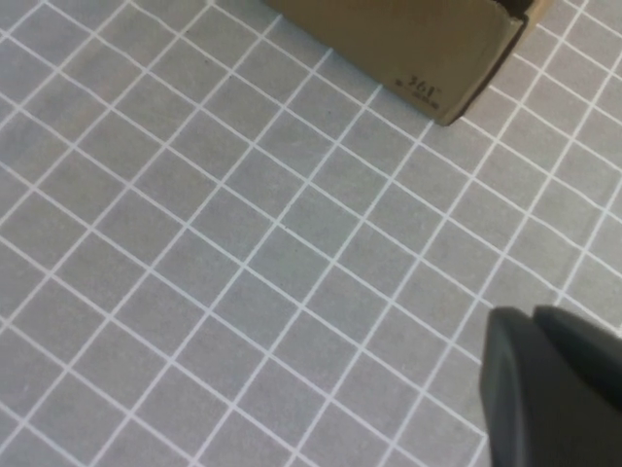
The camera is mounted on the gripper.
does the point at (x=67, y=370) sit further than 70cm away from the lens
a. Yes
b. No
b
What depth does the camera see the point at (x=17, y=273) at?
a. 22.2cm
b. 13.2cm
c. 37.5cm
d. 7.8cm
c
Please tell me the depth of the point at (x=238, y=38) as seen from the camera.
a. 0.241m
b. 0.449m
b
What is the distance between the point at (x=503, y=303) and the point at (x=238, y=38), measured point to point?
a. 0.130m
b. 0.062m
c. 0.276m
c
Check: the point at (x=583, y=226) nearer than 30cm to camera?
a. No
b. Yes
a
